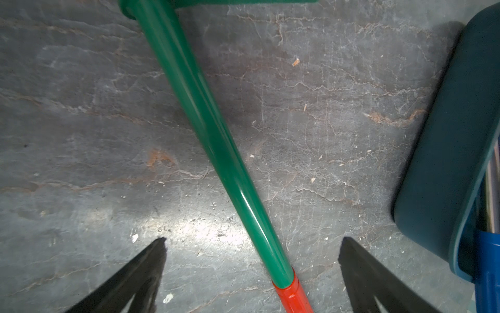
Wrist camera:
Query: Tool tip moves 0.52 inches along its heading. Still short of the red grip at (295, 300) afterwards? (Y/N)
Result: Y
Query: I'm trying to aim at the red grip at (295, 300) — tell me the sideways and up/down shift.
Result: 1.7 inches right, 4.2 inches down
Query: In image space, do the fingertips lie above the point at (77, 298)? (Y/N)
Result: Y
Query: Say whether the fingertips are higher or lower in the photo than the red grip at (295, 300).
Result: higher
